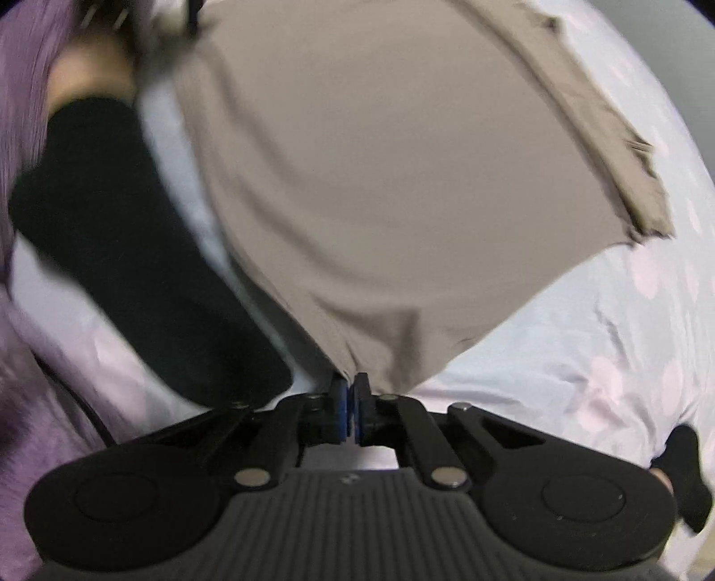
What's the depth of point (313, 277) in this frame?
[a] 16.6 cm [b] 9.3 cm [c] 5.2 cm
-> [a]
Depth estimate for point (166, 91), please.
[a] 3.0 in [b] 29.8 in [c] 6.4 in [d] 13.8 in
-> [c]
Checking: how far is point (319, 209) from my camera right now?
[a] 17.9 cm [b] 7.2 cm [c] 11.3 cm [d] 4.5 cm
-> [a]
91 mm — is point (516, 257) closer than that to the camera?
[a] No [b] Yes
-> [a]
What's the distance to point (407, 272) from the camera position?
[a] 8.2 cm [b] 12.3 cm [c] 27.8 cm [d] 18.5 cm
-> [d]
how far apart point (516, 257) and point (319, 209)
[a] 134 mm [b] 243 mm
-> [a]
